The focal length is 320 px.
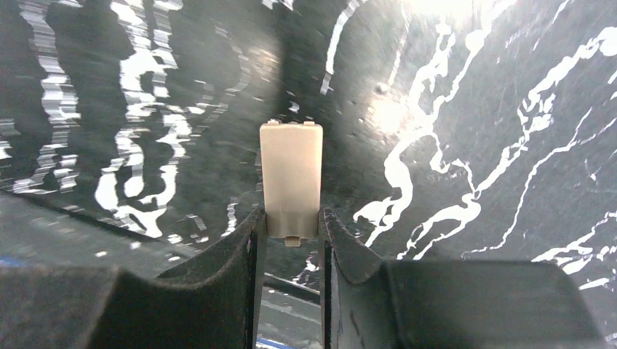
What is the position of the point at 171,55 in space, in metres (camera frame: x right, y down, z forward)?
(-0.062, -0.055, 0.142)

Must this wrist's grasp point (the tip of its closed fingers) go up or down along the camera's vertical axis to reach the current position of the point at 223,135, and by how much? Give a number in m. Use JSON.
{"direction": "up", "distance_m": 0.039}

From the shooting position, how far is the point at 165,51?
14.2 cm

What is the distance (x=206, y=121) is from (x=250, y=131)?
0.89 inches

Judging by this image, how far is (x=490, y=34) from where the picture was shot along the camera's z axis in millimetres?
130

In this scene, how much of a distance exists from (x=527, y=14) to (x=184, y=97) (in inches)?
6.02

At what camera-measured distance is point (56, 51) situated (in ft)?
0.473

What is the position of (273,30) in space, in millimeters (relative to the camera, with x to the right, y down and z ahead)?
(-15, -63, 134)

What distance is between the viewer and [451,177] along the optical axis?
0.167 metres

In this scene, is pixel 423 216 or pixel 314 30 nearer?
pixel 314 30

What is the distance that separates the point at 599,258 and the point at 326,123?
0.189 meters

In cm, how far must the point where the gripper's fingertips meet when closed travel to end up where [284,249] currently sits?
6.0

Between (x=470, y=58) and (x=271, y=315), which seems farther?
(x=271, y=315)

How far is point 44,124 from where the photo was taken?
0.164 m

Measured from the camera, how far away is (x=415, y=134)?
15.6 centimetres

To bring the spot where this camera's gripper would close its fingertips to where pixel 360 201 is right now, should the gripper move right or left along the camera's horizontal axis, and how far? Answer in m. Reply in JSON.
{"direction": "right", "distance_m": 0.037}

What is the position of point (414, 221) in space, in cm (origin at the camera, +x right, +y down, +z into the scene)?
(6.2, 2.6, 18.4)

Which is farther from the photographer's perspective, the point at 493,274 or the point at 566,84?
the point at 566,84

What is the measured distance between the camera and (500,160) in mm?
160

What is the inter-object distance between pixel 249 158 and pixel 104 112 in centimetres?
7.7

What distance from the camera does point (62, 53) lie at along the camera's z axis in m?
0.145

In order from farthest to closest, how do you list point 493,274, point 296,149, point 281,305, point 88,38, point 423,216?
point 281,305
point 423,216
point 88,38
point 296,149
point 493,274

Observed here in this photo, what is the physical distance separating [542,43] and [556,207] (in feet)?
0.306

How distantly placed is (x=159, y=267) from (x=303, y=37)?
18.2cm

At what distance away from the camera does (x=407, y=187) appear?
0.172 m

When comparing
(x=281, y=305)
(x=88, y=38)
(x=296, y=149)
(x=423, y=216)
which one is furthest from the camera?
(x=281, y=305)

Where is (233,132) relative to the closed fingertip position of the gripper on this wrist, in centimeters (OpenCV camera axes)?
(-3.1, -4.1, 1.2)
